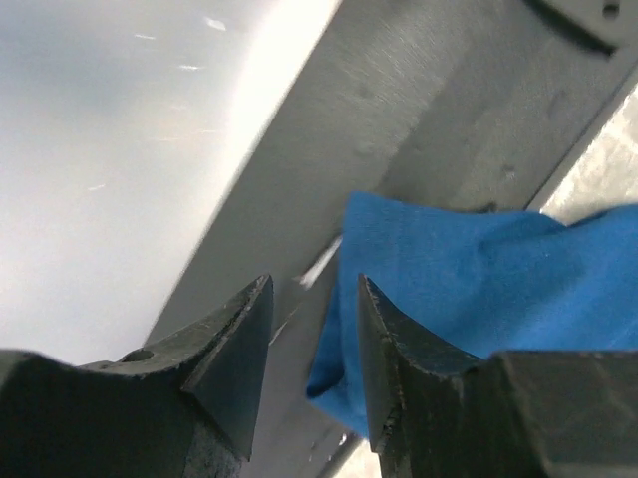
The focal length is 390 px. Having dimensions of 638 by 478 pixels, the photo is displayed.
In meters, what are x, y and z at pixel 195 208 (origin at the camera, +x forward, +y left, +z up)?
(0.190, 0.064, 0.014)

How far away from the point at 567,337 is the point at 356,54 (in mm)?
155

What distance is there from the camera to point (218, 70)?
0.585 feet

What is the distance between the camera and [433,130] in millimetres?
171

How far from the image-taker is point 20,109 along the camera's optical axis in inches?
7.63

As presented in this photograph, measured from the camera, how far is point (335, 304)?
18.8 cm

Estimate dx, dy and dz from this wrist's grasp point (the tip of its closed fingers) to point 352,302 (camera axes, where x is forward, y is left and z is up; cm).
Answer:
(3.1, -1.7, -1.1)

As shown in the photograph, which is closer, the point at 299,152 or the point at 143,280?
the point at 299,152

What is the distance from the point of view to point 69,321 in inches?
8.30

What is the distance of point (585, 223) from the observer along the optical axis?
6.51 inches

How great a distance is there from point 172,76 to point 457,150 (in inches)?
5.30

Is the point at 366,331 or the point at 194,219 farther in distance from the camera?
the point at 194,219

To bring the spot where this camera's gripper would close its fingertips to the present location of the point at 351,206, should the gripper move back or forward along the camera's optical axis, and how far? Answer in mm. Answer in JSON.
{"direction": "forward", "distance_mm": 24}

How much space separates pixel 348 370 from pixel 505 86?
0.146 m

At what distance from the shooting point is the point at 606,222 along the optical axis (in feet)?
0.529

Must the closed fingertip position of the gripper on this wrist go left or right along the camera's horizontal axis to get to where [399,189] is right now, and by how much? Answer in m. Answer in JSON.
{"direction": "right", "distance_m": 0.038}

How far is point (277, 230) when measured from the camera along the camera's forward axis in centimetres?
18.6

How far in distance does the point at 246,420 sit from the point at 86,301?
0.150m

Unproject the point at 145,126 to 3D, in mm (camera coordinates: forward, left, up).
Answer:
(187, 87, 53)

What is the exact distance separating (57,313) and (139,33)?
0.152 m

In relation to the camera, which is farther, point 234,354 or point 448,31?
point 448,31

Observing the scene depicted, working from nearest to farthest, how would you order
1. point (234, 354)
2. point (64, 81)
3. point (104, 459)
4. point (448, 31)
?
point (104, 459), point (234, 354), point (448, 31), point (64, 81)

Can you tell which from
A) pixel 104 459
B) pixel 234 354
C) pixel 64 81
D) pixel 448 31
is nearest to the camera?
pixel 104 459

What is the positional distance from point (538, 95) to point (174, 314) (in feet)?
0.652

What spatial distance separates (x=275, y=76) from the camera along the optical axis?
17.5 cm

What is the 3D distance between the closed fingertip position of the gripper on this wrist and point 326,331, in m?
0.050

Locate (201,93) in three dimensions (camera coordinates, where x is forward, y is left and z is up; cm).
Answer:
(18.1, 5.8, 6.7)
